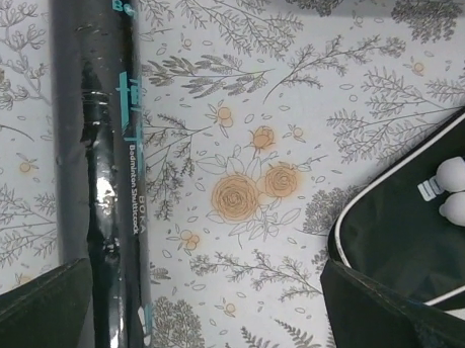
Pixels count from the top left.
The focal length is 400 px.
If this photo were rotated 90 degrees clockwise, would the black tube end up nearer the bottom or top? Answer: Top.
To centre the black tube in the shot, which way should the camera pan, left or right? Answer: Left.
